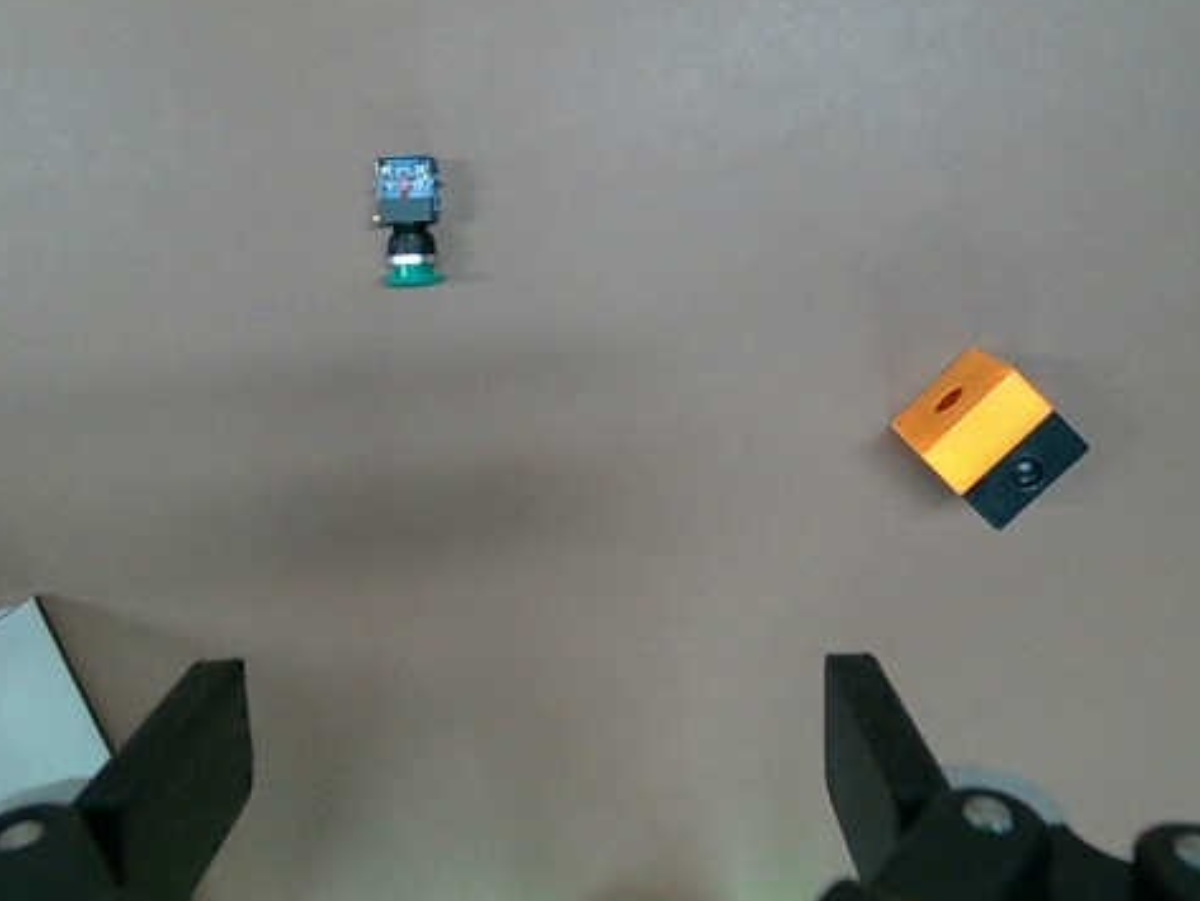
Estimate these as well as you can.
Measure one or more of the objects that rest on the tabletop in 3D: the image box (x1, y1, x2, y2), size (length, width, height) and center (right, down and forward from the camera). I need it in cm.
1. orange and black block: [893, 350, 1088, 528]; [7.4, 7.1, 7.6]; [22.8, -1.3, 59.2] cm

